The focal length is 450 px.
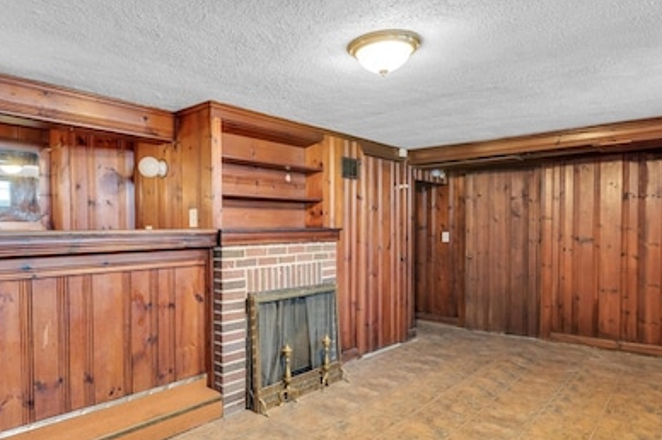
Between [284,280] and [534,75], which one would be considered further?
[284,280]

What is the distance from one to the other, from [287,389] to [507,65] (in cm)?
256

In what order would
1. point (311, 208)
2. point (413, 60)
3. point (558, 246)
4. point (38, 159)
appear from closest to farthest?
point (413, 60) < point (38, 159) < point (311, 208) < point (558, 246)

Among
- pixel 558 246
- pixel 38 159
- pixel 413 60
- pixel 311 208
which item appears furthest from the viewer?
pixel 558 246

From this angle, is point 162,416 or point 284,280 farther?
point 284,280

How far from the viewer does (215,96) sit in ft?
9.91

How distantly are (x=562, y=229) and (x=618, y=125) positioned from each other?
1.41 meters

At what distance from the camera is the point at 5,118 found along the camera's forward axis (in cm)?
255

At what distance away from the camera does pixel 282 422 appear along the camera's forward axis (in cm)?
293

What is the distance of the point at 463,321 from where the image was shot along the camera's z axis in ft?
19.5

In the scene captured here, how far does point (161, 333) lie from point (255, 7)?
6.92ft

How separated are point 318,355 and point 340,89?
210cm

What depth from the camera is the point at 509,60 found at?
2575 millimetres

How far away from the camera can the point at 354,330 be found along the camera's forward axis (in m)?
4.39

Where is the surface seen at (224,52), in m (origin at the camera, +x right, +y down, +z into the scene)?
(-0.57, -0.87, 2.26)

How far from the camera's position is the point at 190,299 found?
3.04 meters

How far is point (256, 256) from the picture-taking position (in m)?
3.30

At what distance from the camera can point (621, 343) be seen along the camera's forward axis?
4942mm

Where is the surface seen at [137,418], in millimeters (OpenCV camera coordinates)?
(-1164, 1186, 2496)

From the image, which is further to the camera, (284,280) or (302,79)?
(284,280)

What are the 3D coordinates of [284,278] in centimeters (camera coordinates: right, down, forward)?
(-40, 47, 352)

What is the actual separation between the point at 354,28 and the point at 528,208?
4.21 m

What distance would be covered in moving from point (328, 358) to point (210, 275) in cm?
126
